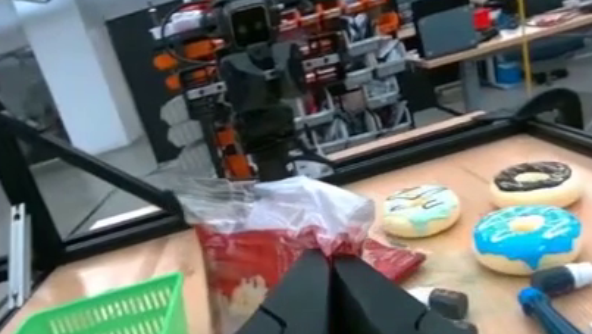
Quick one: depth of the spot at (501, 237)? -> About 38.8 cm.
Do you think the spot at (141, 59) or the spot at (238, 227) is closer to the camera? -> The spot at (238, 227).
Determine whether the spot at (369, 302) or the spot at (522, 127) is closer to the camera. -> The spot at (369, 302).
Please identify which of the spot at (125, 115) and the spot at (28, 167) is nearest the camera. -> The spot at (28, 167).
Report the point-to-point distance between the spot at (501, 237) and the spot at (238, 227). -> About 32.8 cm.
